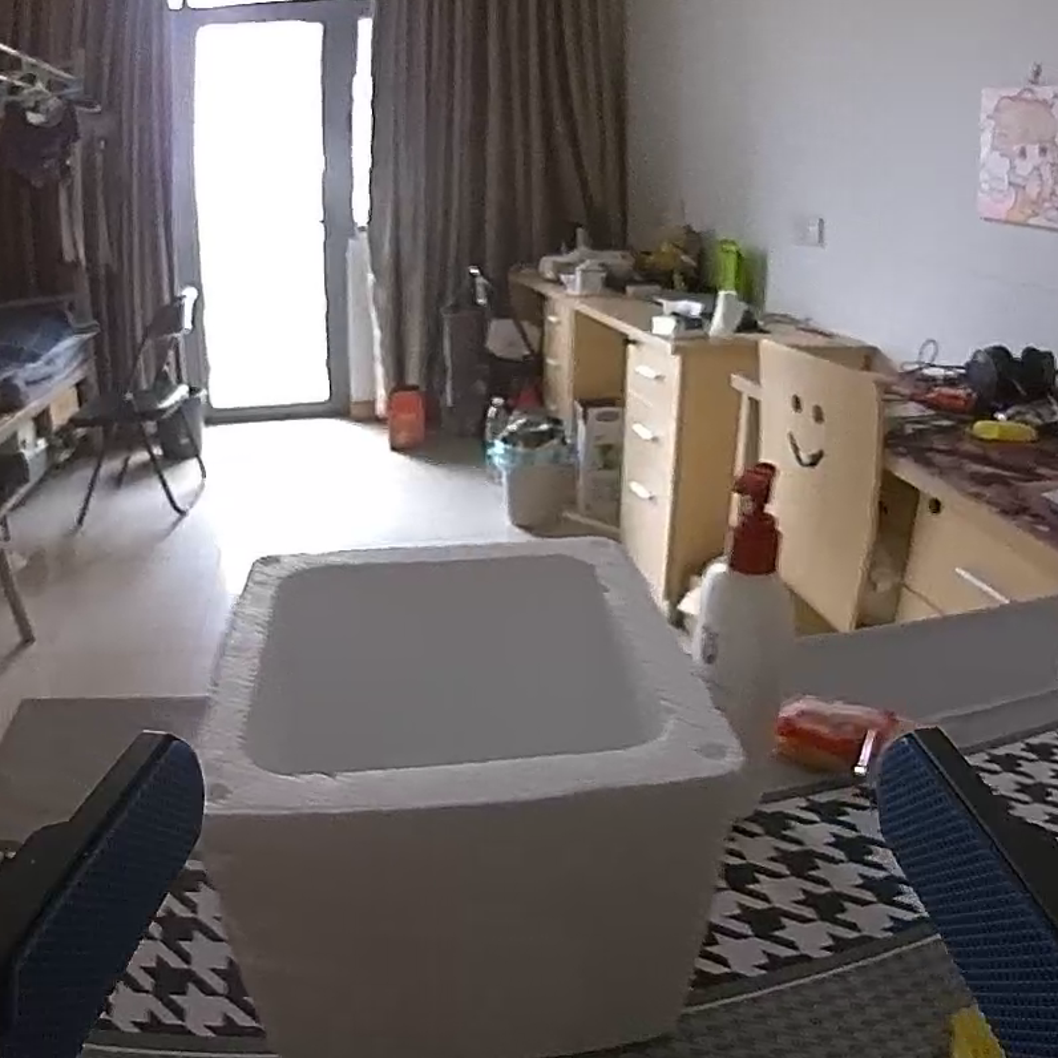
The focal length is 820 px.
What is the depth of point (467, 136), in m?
3.503
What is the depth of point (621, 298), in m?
2.662
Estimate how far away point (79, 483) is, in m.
3.012
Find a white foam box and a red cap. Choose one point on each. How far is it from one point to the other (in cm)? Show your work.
White foam box: at (476, 780), depth ≈ 23.1 cm
Red cap: at (756, 540), depth ≈ 39.7 cm
Offset in the image plane ≈ 14.1 cm
Depth offset = 39.7 − 23.1 = 16.6 cm
Total distance = √(offset in the image plane² + depth offset²) = √(14.1² + 16.6²) = 21.8 cm
